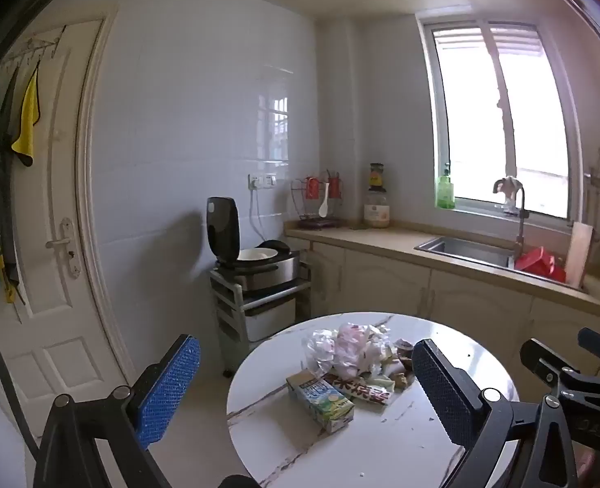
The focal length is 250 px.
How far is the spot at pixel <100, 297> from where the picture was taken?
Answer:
93.4 cm
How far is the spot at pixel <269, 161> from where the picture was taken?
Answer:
148.6 cm
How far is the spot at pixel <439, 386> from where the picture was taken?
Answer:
7.7 cm
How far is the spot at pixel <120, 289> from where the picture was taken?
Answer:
101.3 cm
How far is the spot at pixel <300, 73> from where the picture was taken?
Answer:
155.2 cm
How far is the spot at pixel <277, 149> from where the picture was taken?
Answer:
151.2 cm
